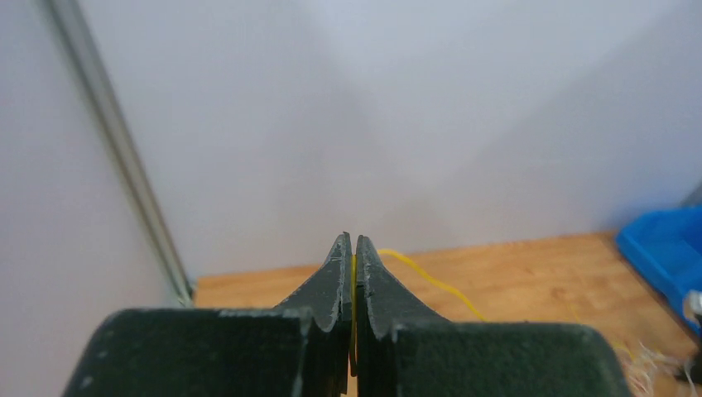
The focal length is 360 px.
need distance the surface at <156, 300> to the surface at <596, 50>
Measure in mm. Just the number.

821

So how far is the surface at <186, 123> from the surface at <31, 214>? Measure in mm. Just the number.

219

Checking: how far is the surface at <156, 300> from my camera right now? Measure in mm. Just the number.

603

Does the surface at <90, 22> appear deeper in the image than the surface at <31, 214>? (yes/no)

yes

From this vantage point, how far off is the surface at <186, 123>? Measure in mm. Just the number.

495

